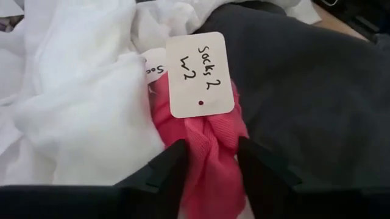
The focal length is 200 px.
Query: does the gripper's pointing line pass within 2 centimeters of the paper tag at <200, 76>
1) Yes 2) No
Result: 2
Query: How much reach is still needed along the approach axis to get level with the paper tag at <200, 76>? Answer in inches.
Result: 0.4 inches
